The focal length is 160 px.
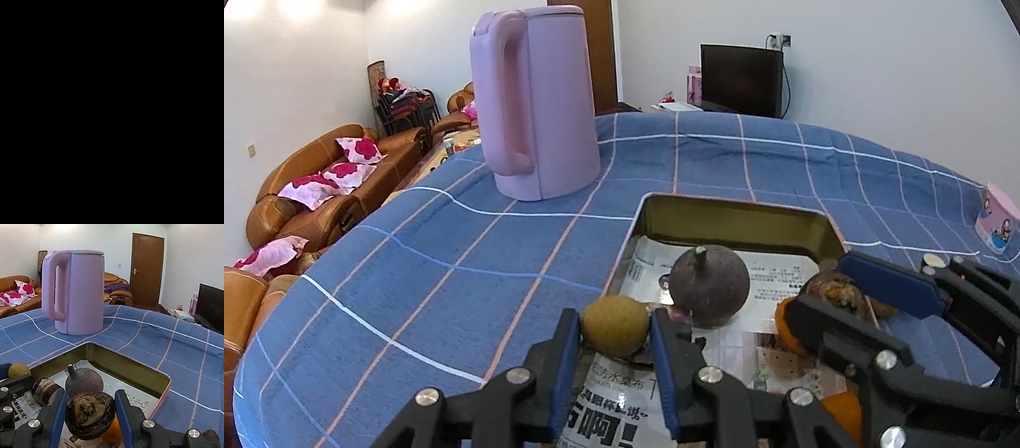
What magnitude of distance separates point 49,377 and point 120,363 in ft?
0.36

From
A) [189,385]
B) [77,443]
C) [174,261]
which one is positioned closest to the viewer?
[77,443]

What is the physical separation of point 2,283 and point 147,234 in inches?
144.45

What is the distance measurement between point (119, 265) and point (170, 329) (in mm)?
3964

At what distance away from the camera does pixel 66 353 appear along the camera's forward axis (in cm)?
21.9

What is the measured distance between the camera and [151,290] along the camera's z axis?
13.439 ft

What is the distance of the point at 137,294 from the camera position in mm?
4153

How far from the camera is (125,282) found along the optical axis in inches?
144.73

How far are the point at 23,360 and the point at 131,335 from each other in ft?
0.85

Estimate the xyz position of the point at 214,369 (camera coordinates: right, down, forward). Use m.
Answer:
(0.227, 0.064, 0.284)

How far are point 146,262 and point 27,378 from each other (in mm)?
4321

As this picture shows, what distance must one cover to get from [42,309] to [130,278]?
4.03 metres

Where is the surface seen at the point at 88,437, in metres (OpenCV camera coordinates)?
(-0.014, 0.069, 0.090)

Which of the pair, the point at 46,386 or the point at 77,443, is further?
the point at 46,386

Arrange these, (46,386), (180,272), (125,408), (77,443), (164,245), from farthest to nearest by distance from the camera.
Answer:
(164,245) → (180,272) → (46,386) → (77,443) → (125,408)

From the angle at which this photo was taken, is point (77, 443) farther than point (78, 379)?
No

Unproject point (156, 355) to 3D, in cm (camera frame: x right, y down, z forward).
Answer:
(9.8, 4.1, 32.6)

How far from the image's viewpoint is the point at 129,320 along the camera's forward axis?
42.7cm

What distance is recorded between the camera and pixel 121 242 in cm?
363.0

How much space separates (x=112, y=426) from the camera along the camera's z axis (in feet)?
0.44

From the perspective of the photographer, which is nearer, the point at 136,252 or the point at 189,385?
the point at 189,385

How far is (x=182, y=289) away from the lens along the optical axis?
107.32 inches

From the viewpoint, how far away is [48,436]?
0.06 meters
